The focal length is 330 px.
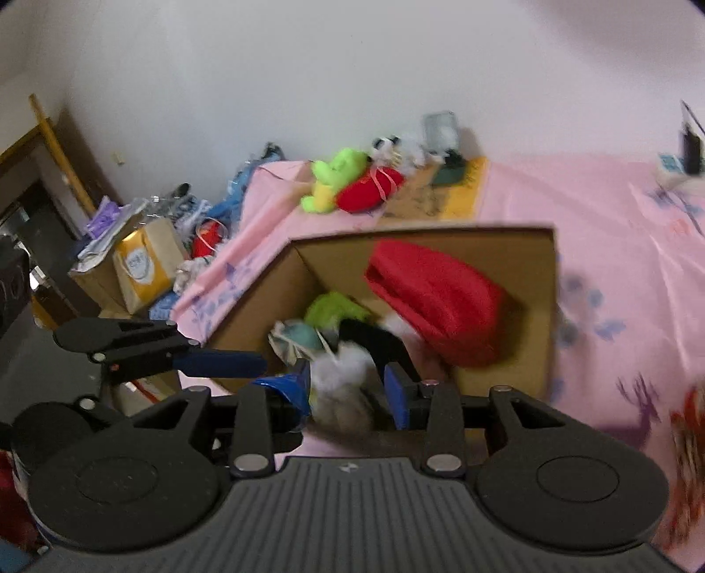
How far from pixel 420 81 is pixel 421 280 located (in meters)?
0.500

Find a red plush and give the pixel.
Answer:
(369,194)

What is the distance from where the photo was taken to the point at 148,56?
2.387 ft

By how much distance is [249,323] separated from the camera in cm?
36.5

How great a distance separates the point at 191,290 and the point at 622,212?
82.8 cm

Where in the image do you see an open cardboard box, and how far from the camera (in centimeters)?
(506, 238), 27.1 centimeters

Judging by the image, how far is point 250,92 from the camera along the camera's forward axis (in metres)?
0.735

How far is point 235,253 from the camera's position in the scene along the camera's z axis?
2.282 feet

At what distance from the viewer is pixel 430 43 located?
48.6cm

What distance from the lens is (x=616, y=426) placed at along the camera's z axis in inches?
7.45

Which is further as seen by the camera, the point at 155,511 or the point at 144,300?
the point at 144,300

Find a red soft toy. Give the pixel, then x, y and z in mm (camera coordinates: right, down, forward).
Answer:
(435,304), at (69, 12, 261)

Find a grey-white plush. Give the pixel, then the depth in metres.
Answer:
(343, 387), 0.254 metres

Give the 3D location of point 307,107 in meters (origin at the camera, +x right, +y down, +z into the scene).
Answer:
(-0.106, -0.445, 0.711)

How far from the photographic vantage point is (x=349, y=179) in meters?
0.696

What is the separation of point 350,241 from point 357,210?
30.2 cm

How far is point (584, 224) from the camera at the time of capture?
370mm

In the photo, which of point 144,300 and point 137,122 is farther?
point 137,122

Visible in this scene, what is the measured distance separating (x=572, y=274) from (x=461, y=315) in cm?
19.5

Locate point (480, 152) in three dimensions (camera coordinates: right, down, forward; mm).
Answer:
(270, -288, 609)

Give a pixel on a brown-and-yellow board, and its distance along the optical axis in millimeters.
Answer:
(440,198), 550 millimeters

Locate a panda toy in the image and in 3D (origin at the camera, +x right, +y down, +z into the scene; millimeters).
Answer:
[387,146], at (76, -300, 639)

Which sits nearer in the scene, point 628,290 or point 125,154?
point 628,290
